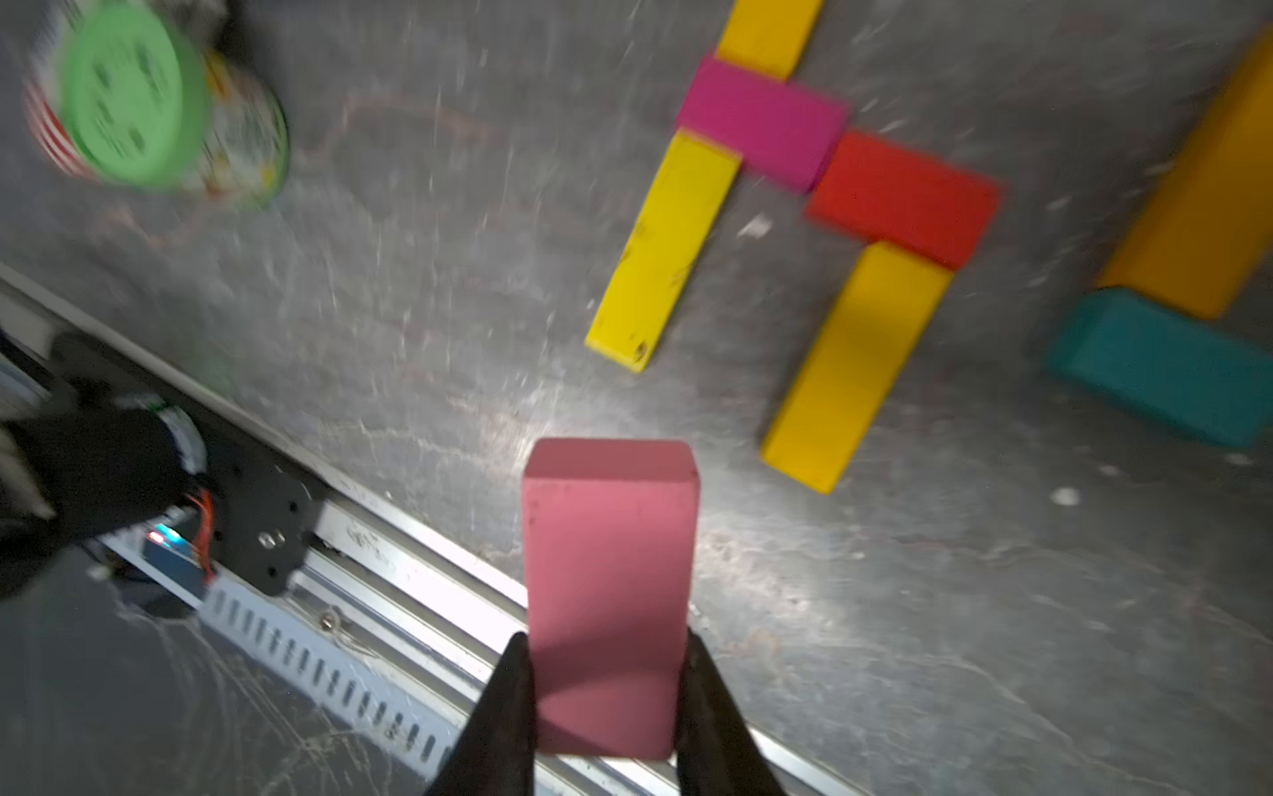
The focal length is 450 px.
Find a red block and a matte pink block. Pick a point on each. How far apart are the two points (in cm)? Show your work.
Red block: at (890, 194), depth ≈ 17.0 cm
Matte pink block: at (607, 493), depth ≈ 7.2 cm
Gap across the image ≈ 13.7 cm
Depth gap = 17.0 - 7.2 = 9.8 cm
Distance = sqrt(gap across the image^2 + depth gap^2) = sqrt(13.7^2 + 9.8^2) = 16.8 cm
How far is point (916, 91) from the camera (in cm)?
17.8
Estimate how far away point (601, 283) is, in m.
0.210
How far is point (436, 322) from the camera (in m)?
0.229
